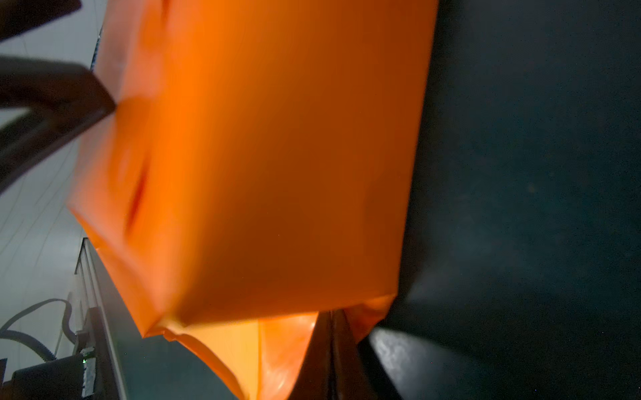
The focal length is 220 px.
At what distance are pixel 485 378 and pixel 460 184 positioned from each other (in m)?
0.057

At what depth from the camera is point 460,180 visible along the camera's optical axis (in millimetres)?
79

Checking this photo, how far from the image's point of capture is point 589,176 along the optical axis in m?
0.061

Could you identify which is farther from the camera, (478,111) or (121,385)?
(121,385)

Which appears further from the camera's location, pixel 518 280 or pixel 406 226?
pixel 406 226

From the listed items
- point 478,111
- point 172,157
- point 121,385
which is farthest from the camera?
point 121,385

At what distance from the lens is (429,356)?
7.7 centimetres

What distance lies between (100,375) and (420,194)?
393mm

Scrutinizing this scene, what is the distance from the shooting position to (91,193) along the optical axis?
3.15 inches

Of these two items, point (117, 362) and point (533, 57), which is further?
point (117, 362)

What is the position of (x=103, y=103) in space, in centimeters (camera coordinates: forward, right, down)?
(6.6, -6.7, -2.5)

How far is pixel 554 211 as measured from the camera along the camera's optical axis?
2.52 inches

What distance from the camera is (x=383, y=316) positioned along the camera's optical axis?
0.086 meters

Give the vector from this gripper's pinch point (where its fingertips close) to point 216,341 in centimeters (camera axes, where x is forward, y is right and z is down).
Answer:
(4.5, -6.9, 3.6)

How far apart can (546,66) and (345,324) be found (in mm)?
103

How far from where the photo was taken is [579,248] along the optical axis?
0.060 meters

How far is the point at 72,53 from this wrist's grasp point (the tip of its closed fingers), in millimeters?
611

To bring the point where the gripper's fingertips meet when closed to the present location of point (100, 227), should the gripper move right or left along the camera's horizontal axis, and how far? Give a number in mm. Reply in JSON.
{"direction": "left", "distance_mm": 79}

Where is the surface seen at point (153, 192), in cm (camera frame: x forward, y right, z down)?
(5.9, -4.7, 0.0)

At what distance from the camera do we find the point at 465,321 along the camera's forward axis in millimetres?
73

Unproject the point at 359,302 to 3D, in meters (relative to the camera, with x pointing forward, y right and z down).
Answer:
(0.080, 0.011, 0.037)

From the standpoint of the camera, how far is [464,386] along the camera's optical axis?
70mm

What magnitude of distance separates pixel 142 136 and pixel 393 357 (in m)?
0.107

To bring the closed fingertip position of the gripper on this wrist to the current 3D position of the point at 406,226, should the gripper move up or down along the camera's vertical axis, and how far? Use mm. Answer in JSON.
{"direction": "up", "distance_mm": 38}

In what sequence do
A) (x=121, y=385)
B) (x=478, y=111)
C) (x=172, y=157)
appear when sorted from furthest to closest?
(x=121, y=385) → (x=478, y=111) → (x=172, y=157)
